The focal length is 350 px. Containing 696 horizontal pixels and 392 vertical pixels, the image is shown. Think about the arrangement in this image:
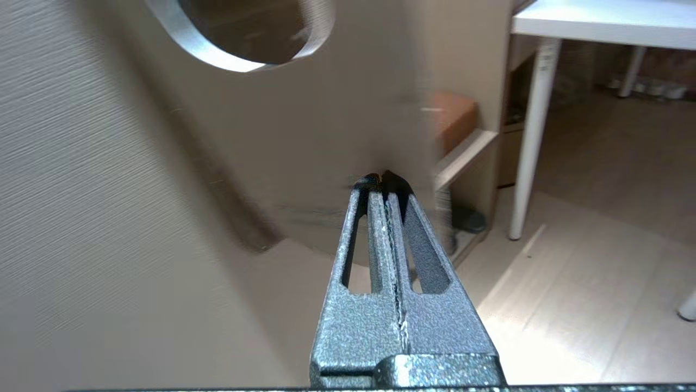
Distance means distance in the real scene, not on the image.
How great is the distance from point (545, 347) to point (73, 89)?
111.2cm

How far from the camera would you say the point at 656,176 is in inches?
49.93

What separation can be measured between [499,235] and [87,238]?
1.23 m

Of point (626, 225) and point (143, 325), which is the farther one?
point (626, 225)

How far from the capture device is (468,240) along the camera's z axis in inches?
45.34

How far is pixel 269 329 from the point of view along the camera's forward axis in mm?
255

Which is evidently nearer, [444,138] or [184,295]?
[184,295]

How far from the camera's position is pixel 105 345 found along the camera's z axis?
6.92 inches

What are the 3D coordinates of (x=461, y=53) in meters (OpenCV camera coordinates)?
(0.271, -0.364, 0.850)

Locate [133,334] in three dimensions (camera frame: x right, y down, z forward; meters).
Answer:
(-0.114, 0.069, 0.184)

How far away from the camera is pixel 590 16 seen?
2.179 ft

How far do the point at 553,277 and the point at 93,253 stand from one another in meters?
1.19

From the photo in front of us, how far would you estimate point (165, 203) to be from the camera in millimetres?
166

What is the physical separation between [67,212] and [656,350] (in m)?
1.22

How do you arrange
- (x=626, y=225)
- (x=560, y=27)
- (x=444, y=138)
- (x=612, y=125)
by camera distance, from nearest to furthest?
1. (x=560, y=27)
2. (x=444, y=138)
3. (x=626, y=225)
4. (x=612, y=125)

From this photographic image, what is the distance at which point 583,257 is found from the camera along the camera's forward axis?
109.7 cm

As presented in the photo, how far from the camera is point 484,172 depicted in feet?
3.44

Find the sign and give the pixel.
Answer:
[245,135]
